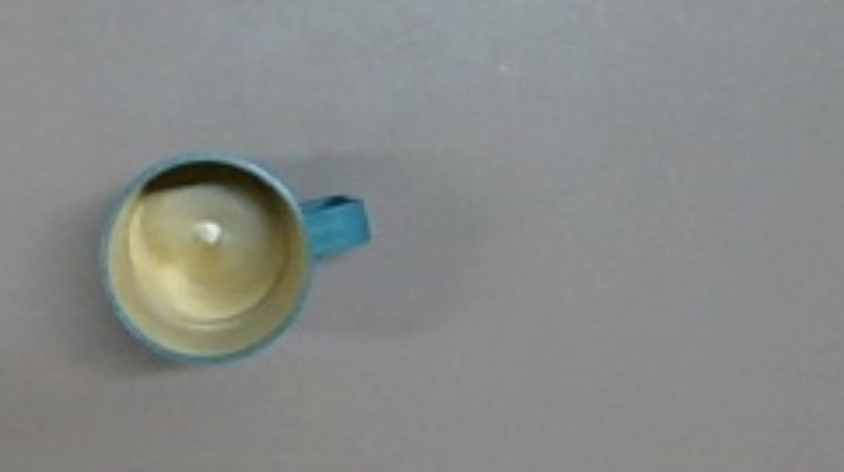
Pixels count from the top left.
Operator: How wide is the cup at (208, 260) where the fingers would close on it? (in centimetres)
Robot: approx. 9.4 centimetres
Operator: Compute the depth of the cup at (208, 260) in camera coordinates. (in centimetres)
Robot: approx. 61.3 centimetres
